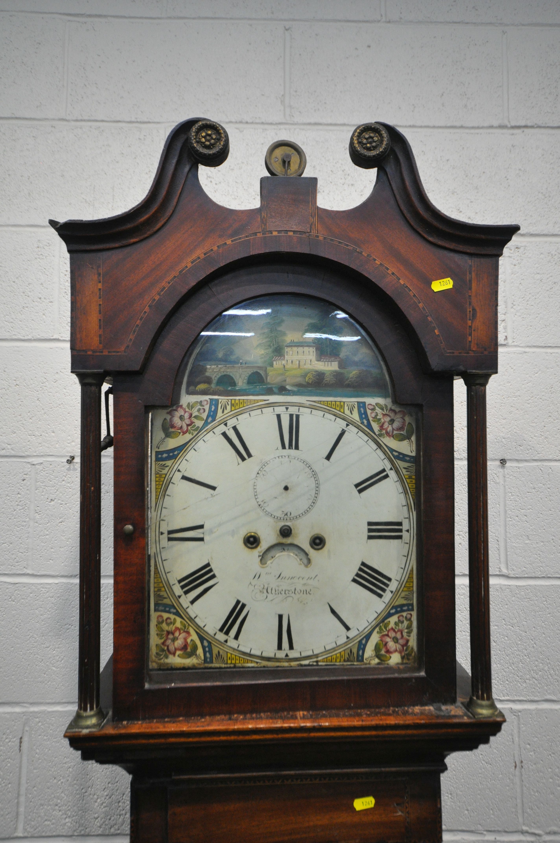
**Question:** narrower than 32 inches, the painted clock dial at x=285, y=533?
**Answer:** Yes

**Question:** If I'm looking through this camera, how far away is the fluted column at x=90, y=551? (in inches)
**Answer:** 33.7

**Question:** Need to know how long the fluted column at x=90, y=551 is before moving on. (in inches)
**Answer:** 17.9

